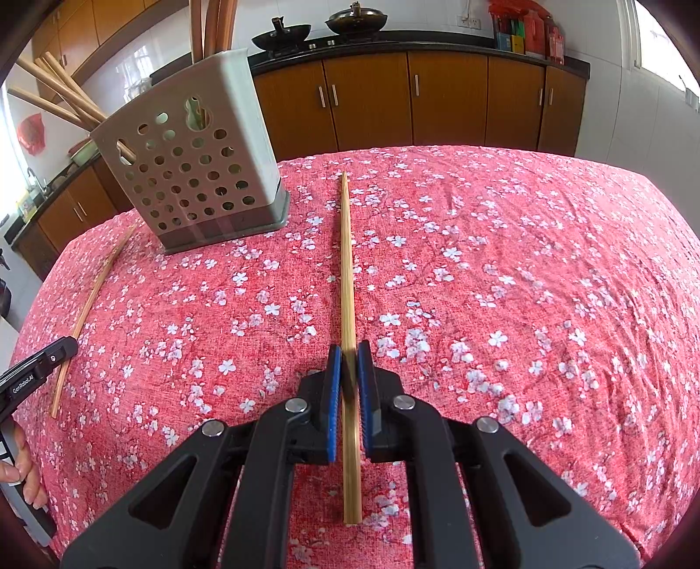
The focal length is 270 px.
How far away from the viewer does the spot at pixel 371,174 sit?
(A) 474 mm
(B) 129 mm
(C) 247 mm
(C) 247 mm
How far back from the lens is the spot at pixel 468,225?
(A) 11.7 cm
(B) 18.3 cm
(B) 18.3 cm
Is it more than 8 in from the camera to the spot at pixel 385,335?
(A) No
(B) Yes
(A) No
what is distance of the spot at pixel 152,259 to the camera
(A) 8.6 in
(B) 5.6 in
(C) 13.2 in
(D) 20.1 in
(A) 8.6 in
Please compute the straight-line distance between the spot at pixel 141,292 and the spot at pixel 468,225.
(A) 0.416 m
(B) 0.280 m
(B) 0.280 m
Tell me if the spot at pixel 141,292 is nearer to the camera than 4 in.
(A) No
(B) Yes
(A) No
